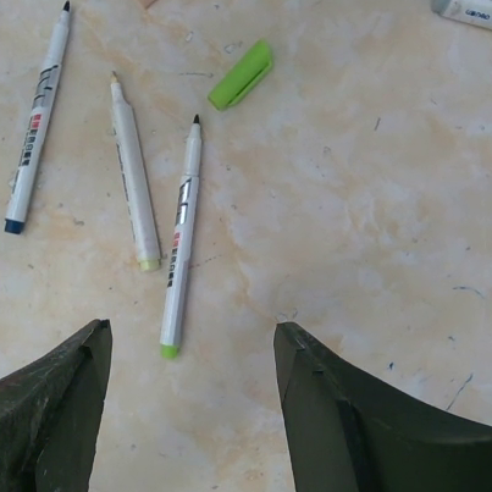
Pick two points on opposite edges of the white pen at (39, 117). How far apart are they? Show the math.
Physical size ≈ 13.4 cm
Edge pixels: (12, 232), (67, 2)
Size in the image = sqrt((67 - 12)^2 + (232 - 2)^2) = 236 px
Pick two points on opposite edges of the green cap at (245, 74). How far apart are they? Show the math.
Physical size ≈ 4.2 cm
Edge pixels: (214, 106), (270, 50)
Size in the image = sqrt((270 - 214)^2 + (106 - 50)^2) = 79 px
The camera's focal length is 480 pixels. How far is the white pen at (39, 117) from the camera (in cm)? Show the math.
Distance from the camera = focal length * physical size / size in the image = 480 * 13.4 / 236 = 27.3 cm
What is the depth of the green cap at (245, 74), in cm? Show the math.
Distance from the camera = focal length * physical size / size in the image = 480 * 4.2 / 79 = 25.5 cm
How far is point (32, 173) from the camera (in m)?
0.267
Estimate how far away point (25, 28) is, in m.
0.276
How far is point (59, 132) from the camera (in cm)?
27.4
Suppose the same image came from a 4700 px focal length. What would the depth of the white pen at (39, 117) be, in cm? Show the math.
Distance from the camera = focal length * physical size / size in the image = 4700 * 13.4 / 236 = 266.9 cm
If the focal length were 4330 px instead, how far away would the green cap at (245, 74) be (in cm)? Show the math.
Distance from the camera = focal length * physical size / size in the image = 4330 * 4.2 / 79 = 230.2 cm
